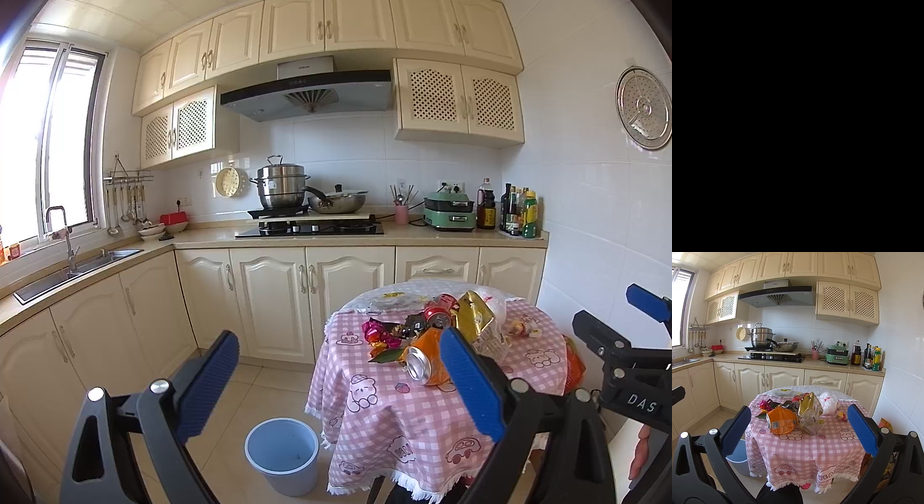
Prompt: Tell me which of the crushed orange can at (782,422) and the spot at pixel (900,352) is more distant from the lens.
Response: spot at pixel (900,352)

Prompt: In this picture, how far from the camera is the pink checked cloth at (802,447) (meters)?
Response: 0.313

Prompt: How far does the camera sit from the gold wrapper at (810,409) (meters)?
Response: 0.356

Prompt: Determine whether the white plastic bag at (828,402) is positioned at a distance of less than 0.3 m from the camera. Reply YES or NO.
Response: NO

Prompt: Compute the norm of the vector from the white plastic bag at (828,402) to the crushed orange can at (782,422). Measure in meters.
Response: 0.221

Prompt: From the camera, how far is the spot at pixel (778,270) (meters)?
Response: 0.961

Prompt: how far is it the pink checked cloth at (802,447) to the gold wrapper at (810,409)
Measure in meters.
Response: 0.124

